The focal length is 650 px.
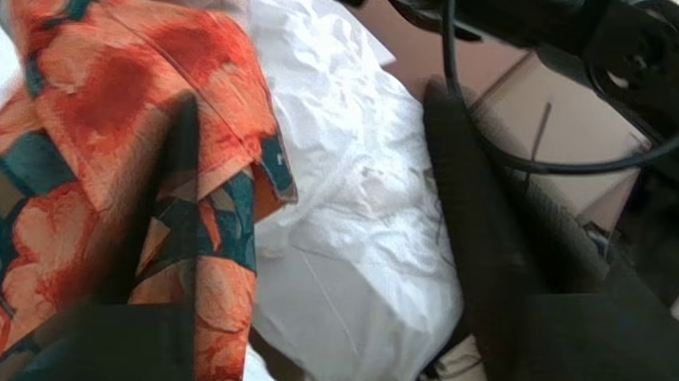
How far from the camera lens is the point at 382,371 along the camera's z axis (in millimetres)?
1267

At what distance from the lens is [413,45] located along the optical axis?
2722 millimetres

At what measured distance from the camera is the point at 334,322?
1257 mm

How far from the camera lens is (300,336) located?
129.3cm

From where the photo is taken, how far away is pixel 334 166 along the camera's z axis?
121.3cm

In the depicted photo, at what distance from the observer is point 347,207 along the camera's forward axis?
4.070ft

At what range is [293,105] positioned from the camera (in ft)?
3.89

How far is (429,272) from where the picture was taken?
131.8 centimetres
